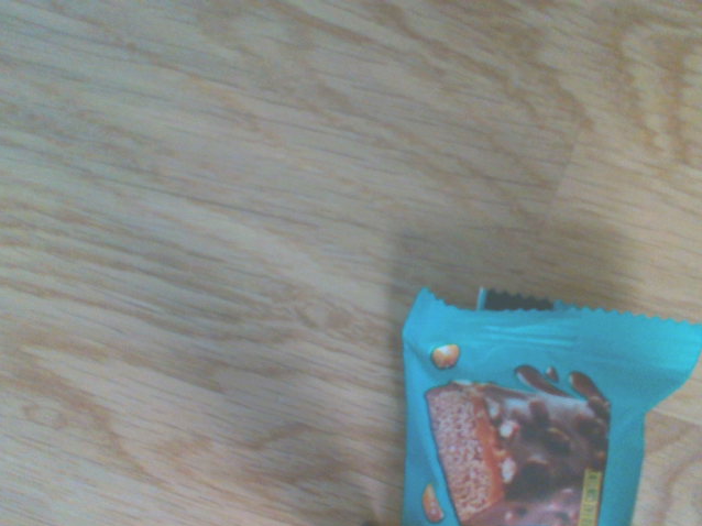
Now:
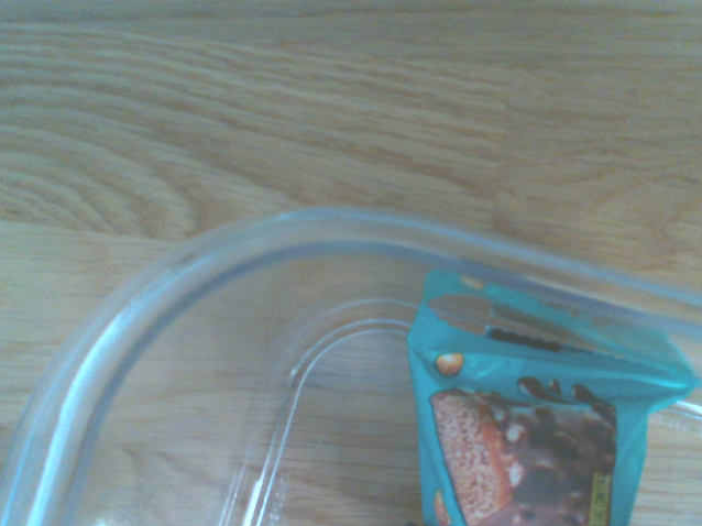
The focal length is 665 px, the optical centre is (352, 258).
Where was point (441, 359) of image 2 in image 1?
moved
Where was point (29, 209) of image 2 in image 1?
out of view
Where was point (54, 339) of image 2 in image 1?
out of view
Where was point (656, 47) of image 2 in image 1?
out of view
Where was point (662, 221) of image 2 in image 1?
out of view
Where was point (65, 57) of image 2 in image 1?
out of view
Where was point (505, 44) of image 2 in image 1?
out of view
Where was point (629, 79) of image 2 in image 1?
out of view
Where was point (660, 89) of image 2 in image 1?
out of view
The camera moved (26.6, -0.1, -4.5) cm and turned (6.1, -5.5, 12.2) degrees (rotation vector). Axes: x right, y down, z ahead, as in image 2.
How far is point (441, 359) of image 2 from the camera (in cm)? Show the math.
Same point in image 1: it moved, so can't triangulate
Estimated depth ~ 13.0 cm
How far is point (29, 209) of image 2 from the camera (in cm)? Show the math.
Same point in image 1: out of view, so can't triangulate
Estimated depth ~ 17.1 cm
